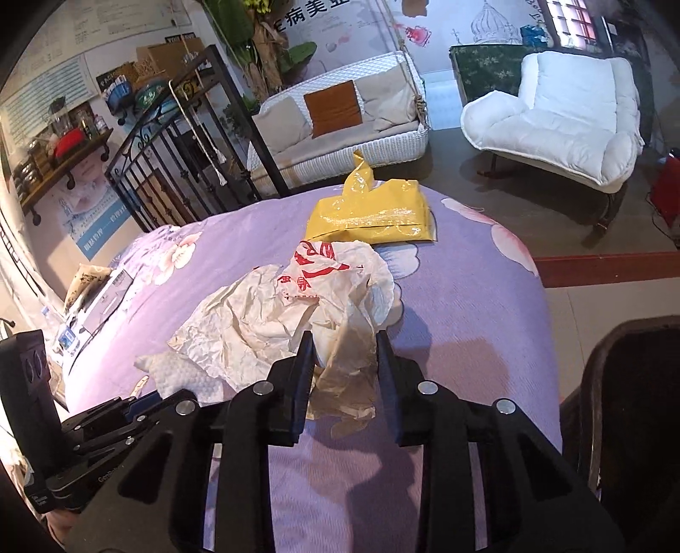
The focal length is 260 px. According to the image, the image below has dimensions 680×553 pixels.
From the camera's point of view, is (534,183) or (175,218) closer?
(534,183)

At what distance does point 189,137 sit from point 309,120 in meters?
0.860

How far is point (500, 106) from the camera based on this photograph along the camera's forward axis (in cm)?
81.9

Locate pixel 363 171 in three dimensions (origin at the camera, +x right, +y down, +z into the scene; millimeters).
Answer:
(19, -108, 259)

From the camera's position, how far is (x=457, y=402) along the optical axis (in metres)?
0.071

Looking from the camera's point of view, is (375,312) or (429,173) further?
(429,173)

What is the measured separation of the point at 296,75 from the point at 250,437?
2.819 metres

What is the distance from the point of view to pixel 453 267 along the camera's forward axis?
21.6cm

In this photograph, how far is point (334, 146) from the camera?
1259 millimetres

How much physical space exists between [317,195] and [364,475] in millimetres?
370

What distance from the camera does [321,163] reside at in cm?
128.3

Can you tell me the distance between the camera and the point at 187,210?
1.152 meters

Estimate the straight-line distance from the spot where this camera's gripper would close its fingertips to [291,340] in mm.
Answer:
31

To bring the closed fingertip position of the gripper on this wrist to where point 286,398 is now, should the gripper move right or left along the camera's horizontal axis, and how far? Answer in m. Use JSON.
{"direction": "left", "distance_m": 0.020}

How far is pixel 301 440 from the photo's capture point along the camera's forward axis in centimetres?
16.3

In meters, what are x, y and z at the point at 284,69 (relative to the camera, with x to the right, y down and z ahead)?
(-0.550, -1.867, 1.791)

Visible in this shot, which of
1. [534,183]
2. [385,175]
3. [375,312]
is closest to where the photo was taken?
[375,312]

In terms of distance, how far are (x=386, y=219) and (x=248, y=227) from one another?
0.266m

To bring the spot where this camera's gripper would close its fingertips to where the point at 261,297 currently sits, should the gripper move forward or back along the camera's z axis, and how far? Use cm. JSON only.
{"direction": "forward", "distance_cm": 3.0}

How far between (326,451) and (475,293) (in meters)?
0.163

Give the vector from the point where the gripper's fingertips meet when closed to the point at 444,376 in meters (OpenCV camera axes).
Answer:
(0.065, 0.032, 0.028)

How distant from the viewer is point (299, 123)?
1620mm

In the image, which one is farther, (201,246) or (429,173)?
(429,173)

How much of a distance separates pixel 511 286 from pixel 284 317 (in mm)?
175

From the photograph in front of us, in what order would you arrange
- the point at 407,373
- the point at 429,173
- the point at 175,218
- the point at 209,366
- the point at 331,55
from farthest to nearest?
the point at 331,55 → the point at 429,173 → the point at 175,218 → the point at 209,366 → the point at 407,373

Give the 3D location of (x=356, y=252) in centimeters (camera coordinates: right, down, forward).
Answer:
(0.7, -1.3, 15.7)

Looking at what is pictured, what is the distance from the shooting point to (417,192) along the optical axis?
245 mm
